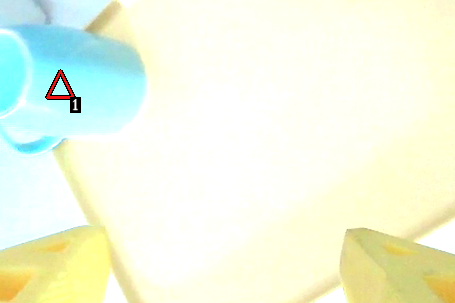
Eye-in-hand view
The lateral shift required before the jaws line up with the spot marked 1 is 10 cm to the left.
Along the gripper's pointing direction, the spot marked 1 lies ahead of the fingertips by 16 cm.
